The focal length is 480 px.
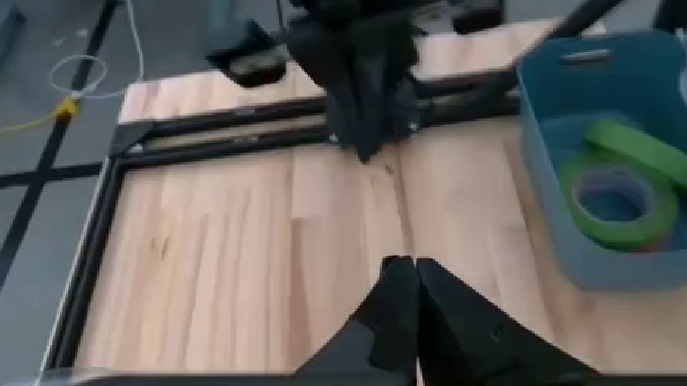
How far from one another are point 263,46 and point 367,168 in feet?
1.099

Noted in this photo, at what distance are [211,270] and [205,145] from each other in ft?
0.645

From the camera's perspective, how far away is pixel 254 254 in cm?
58.7

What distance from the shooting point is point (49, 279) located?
1.679m

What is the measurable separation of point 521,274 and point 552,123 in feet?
0.719

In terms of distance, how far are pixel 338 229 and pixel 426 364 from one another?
49.8cm

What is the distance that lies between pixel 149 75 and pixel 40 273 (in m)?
0.986

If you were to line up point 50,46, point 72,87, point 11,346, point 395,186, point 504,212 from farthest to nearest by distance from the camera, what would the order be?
point 50,46 > point 72,87 > point 11,346 > point 395,186 > point 504,212

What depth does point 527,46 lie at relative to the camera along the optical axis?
2.321 ft

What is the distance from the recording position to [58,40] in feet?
8.338

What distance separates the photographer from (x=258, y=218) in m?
0.617

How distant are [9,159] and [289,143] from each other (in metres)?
1.926

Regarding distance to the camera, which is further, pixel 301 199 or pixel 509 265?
pixel 301 199

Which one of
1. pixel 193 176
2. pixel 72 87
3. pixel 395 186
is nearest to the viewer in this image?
pixel 395 186

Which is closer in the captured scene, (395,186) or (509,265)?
(509,265)

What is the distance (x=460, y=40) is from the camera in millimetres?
735

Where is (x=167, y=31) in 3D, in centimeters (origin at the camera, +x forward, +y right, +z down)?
(241.4, -86.5, -79.5)

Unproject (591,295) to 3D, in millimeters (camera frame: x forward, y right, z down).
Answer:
(482, 261, 108)

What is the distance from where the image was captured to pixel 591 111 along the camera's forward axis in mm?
595

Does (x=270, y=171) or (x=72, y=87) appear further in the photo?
(x=72, y=87)

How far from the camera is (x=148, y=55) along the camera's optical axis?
232.8 cm

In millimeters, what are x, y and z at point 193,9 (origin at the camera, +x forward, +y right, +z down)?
(2485, -757, -933)

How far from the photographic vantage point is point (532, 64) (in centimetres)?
53.8
